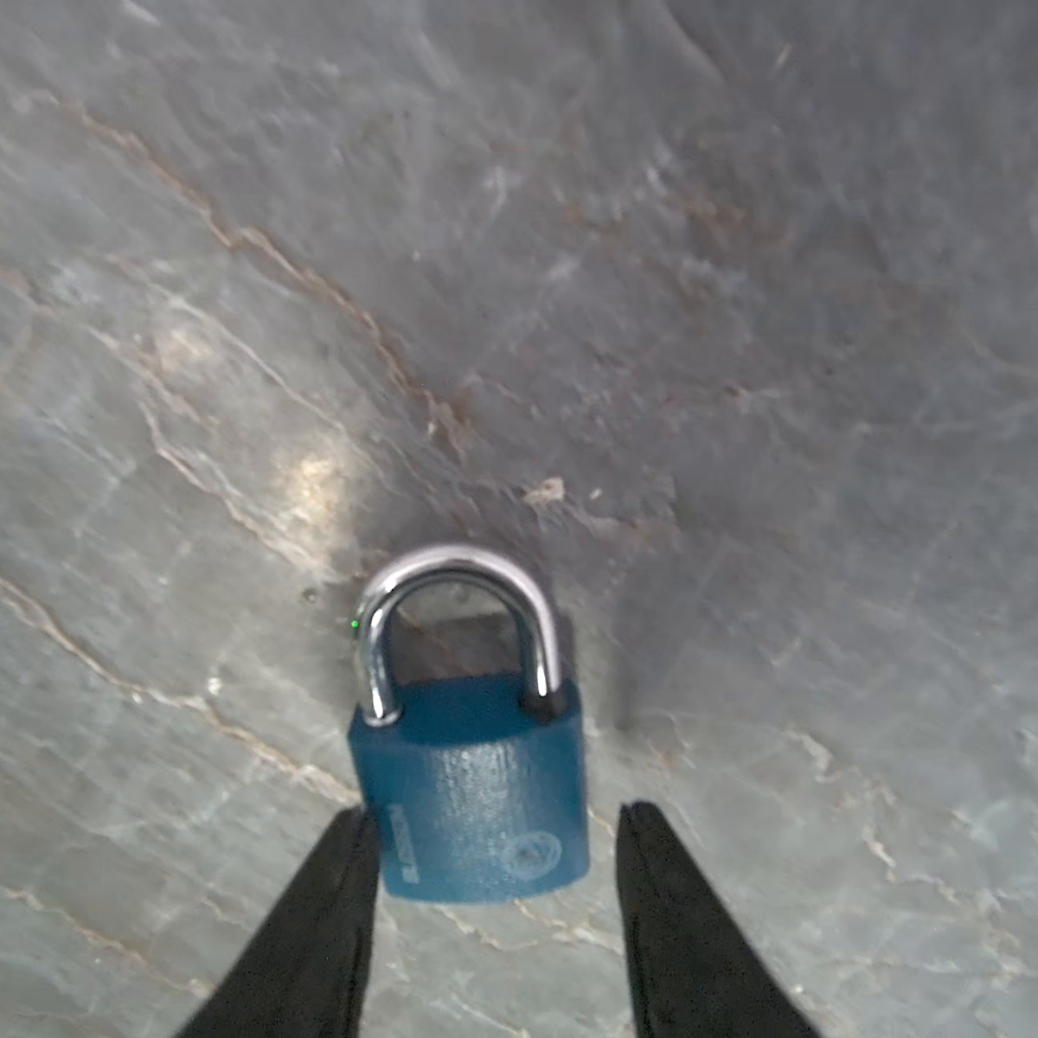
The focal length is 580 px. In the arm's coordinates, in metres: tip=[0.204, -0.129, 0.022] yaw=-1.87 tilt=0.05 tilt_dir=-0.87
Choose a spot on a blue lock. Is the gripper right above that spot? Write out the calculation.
Blue lock: pixel (468, 790)
Going straight down, the gripper lands at: (481, 846)
Error right in the image ≈ -0.002 m
Error up in the image ≈ 0.011 m
Image right, in the arm's axes = (cos(yaw), sin(yaw)) = (cos(-1.87), sin(-1.87)) = (-0.295, -0.956)
Image up, in the arm's axes = (-sin(yaw), cos(yaw)) = (0.956, -0.295)
Move = error right × image right + error up × image up = -0.002 × (-0.295, -0.956) + 0.011 × (0.956, -0.295) = (0.011, -0.001) m
New position = tip + move = (0.204, -0.129) + (0.011, -0.001) = (0.215, -0.130) m
Length of the move = √(0.011² + (-0.001)²) = 0.011 m
Lined up (within 0.02 m)? 0.011 < 0.02, so yes
